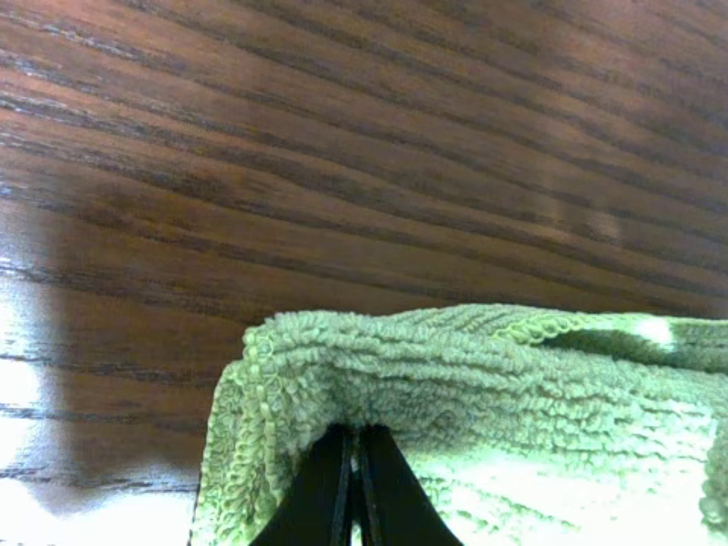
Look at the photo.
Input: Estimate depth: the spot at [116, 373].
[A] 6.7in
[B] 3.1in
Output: B
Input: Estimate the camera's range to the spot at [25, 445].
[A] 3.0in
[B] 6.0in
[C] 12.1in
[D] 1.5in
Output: A
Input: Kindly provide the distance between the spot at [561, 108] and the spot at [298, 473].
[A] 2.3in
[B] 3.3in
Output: B
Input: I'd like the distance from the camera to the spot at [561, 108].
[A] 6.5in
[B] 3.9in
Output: B
